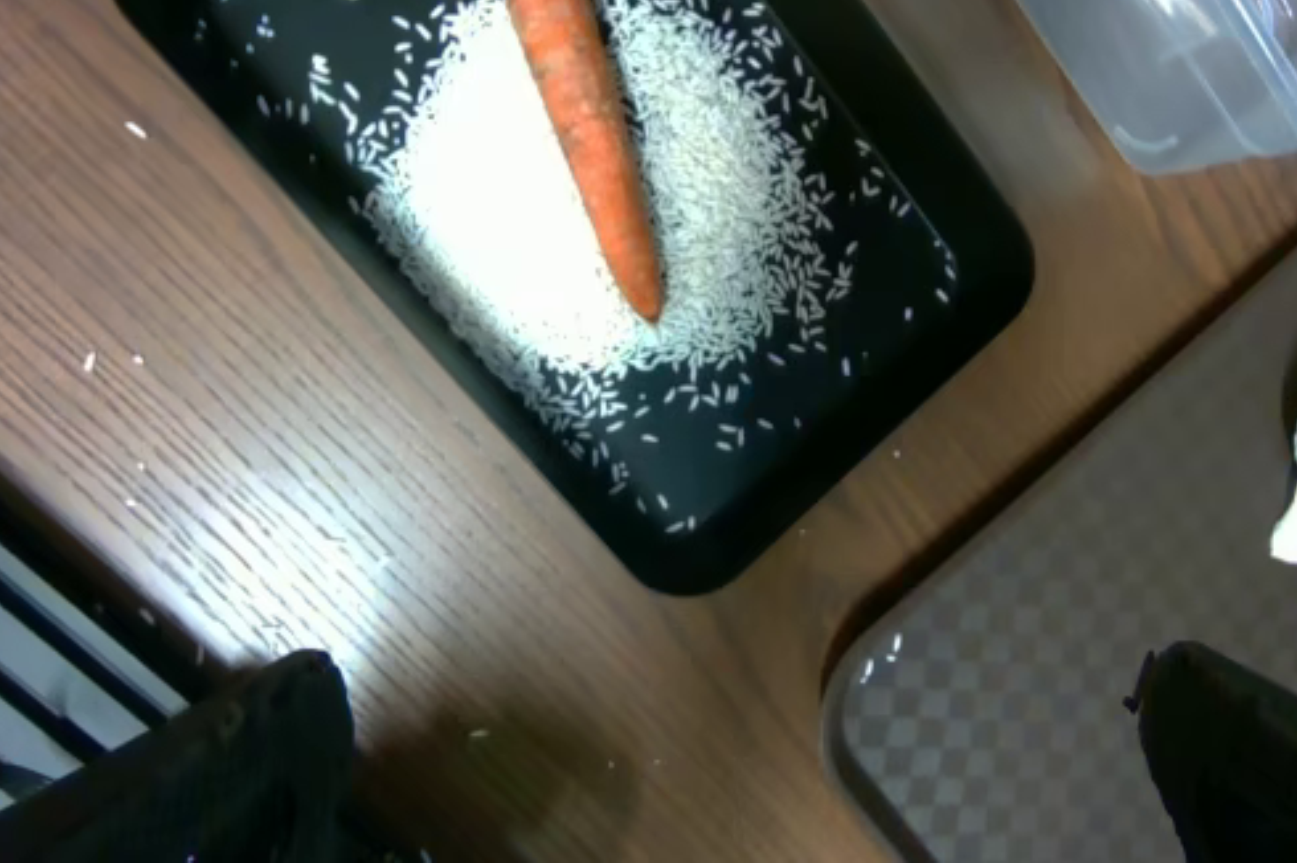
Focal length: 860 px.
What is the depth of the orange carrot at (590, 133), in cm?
28.7
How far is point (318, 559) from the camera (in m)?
0.298
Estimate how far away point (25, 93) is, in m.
0.269
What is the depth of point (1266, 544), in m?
0.392
